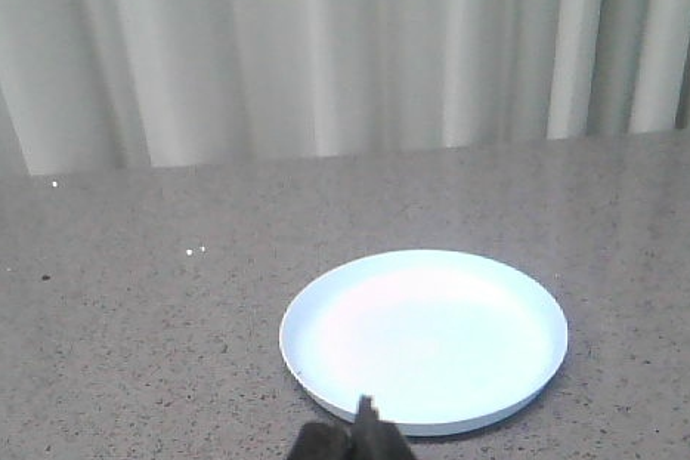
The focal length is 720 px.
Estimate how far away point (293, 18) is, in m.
0.678
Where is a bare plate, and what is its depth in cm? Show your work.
Location: (424, 340)
Edge pixels: (279, 343), (568, 343)
Span in the image = 568 - 279 = 289 px
Real span ≈ 18.0 cm
Distance = focal length * real span / span in the image = 720 * 18.0 / 289 = 44.8 cm
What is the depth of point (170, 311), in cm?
53.6
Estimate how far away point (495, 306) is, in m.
0.508
